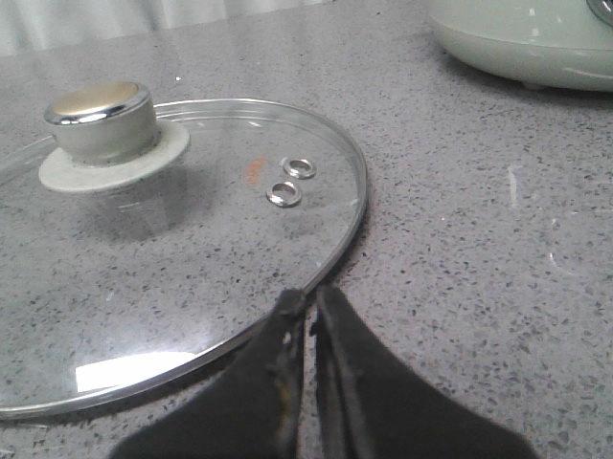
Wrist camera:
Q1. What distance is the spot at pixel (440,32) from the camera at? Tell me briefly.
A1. Maybe 13.3 inches.

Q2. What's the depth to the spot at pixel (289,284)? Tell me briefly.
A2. 7.6 inches, roughly.

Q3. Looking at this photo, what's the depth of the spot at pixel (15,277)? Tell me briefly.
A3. 8.7 inches.

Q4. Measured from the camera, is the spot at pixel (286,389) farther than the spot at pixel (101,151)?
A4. no

